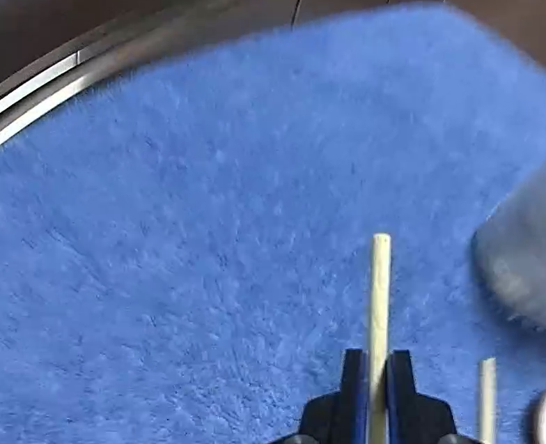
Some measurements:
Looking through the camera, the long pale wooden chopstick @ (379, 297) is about 0.13 m away.
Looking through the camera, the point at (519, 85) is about 0.32 m away.
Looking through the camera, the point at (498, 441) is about 0.16 m away.
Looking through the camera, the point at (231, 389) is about 0.17 m away.
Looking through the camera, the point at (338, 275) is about 0.20 m away.
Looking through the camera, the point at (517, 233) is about 0.18 m away.
